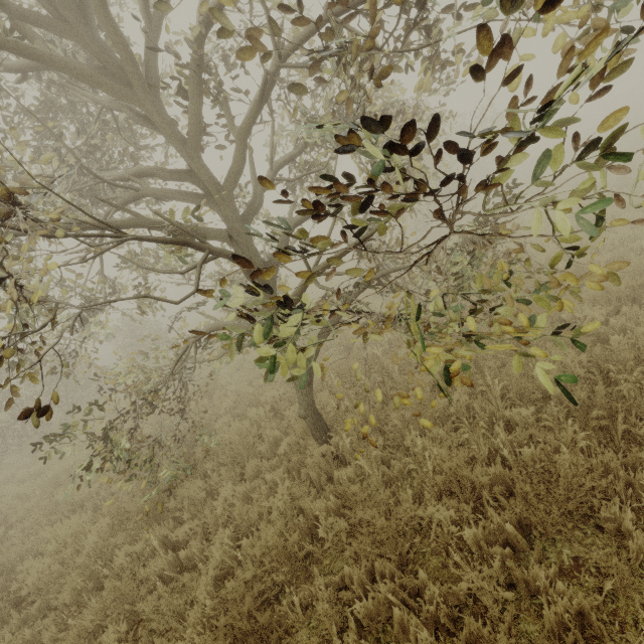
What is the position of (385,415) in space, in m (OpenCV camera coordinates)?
(1.12, 1.63, 5.62)

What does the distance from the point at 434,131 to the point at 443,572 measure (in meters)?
3.91

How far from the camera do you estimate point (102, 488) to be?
7.12 meters

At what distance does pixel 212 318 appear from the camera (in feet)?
16.7

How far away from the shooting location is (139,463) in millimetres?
4863

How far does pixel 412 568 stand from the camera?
3.41 metres

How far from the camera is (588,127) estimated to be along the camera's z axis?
33.2 meters

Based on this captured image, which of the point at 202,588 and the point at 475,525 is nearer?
the point at 475,525

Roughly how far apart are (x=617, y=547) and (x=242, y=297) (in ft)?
12.8

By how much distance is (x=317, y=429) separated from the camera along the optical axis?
506cm

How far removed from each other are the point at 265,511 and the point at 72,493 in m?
6.06

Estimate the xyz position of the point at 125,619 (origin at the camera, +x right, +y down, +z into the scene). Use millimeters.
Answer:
(-2487, 3759, 4070)

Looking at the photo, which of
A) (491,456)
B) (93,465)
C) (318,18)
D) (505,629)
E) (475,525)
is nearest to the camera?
(318,18)

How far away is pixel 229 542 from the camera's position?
3.92m

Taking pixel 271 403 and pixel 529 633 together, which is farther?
pixel 271 403

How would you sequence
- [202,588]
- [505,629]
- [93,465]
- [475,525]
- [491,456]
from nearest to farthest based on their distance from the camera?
1. [505,629]
2. [475,525]
3. [202,588]
4. [491,456]
5. [93,465]

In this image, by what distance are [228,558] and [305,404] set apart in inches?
85.2

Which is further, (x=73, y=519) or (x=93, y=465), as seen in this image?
(x=73, y=519)

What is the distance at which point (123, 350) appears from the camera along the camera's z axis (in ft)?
52.9

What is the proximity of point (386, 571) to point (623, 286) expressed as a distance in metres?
5.78

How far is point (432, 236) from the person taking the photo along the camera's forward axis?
15.3m

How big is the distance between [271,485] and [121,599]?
227 cm

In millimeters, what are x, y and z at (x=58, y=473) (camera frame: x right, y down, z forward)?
(-6889, 3965, 8430)
